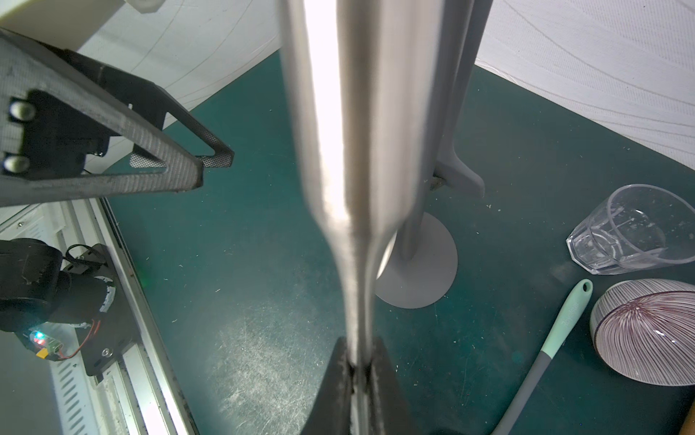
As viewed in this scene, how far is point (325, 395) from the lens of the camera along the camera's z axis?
0.217ft

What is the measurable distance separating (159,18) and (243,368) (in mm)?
602

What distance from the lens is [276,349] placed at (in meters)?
0.33

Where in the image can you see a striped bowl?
(647, 336)

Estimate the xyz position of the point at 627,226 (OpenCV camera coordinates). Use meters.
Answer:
(0.322, 0.016, 0.288)

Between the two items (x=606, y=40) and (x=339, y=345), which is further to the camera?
(x=606, y=40)

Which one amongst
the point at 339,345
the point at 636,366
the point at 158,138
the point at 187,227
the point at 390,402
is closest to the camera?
the point at 390,402

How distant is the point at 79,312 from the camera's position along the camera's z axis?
0.34m

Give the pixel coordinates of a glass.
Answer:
[636, 229]

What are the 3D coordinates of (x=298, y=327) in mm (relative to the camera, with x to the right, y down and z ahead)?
(-80, 149, 337)

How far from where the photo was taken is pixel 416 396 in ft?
0.94

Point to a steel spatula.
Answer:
(350, 151)

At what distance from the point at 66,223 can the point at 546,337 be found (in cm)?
80.7

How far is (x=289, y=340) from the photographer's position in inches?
13.06

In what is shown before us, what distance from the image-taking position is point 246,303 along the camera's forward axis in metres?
0.36

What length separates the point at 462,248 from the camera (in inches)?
14.01

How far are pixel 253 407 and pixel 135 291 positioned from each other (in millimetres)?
263

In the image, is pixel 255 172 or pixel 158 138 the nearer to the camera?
pixel 158 138

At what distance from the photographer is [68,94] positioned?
0.10 meters

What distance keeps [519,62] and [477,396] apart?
0.53 m
